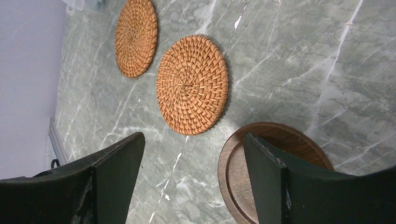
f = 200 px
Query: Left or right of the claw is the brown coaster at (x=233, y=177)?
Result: right
